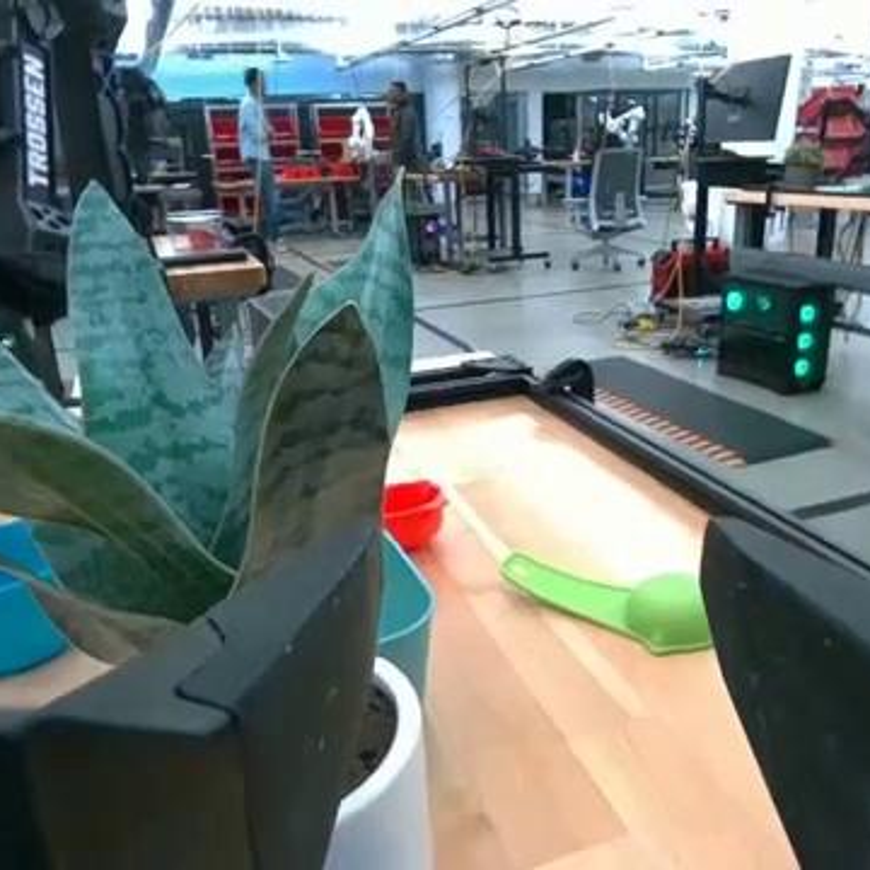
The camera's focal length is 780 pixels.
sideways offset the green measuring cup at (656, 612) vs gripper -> For the green measuring cup at (656, 612): 84 millimeters right.
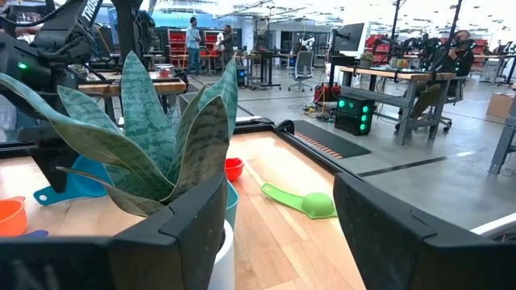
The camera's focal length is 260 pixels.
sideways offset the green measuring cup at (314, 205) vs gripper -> For the green measuring cup at (314, 205): 78 millimeters right.
